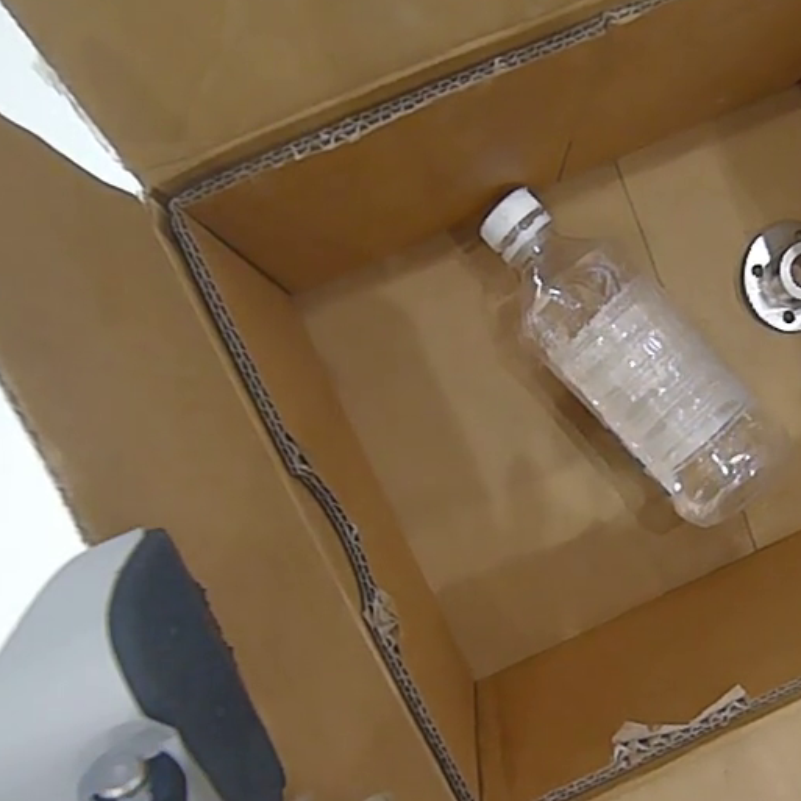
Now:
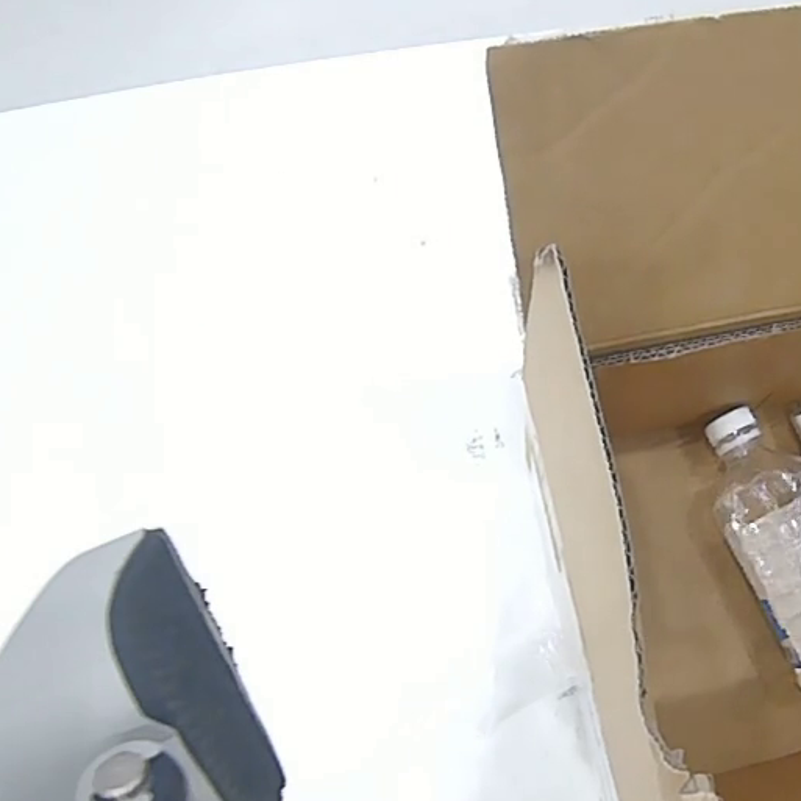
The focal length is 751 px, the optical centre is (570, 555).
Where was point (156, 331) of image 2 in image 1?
out of view
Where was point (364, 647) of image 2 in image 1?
hidden
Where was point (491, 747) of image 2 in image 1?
hidden
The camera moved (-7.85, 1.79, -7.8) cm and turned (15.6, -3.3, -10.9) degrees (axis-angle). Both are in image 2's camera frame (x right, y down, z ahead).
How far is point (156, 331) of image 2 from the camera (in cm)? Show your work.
Same point in image 1: out of view, so can't triangulate
Depth by eye ≈ 47.2 cm
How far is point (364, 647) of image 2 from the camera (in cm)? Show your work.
Same point in image 1: hidden, so can't triangulate
Depth by eye ≈ 46.6 cm
